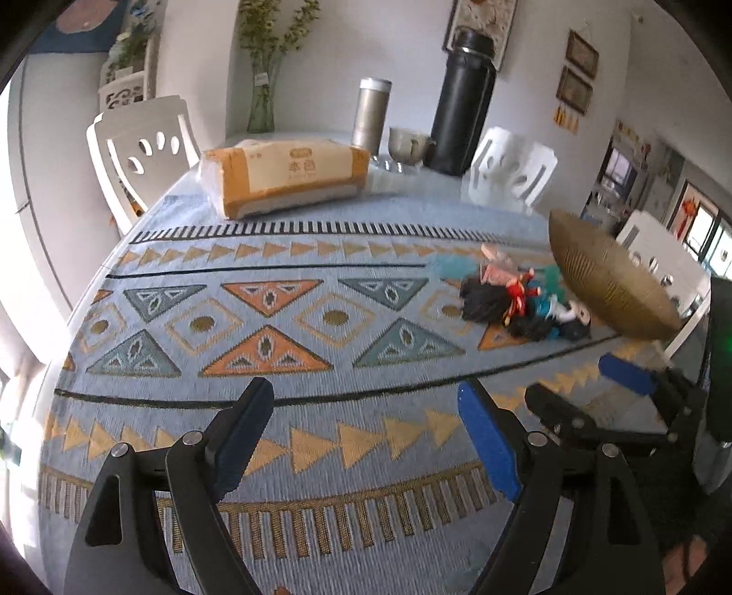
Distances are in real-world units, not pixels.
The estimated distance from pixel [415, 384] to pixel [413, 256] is 6.0 inches.
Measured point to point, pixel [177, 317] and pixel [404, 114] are 40.0 inches apart.
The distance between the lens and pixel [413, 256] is 11.2 inches.
